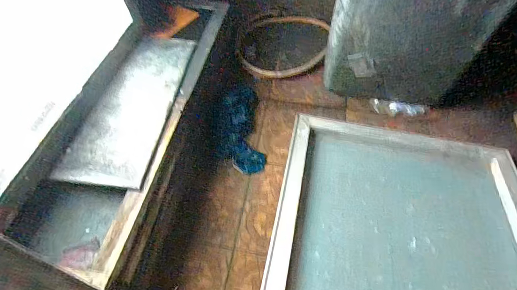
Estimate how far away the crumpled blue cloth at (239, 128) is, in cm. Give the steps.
Edges: (237, 84), (250, 174)
True span ≈ 21.3 cm
Apparent span = √((250 - 237)² + (174 - 84)²) = 91 px
Focal length ≈ 310 px
Depth = focal length · true span / apparent span = 310 · 21.3 / 91 = 72.6 cm
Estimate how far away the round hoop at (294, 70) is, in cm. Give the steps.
Edges: (236, 47), (326, 47)
True span ≈ 26.3 cm
Apparent span = 326 - 236 = 90 px
Depth = focal length · true span / apparent span = 310 · 26.3 / 90 = 90.6 cm
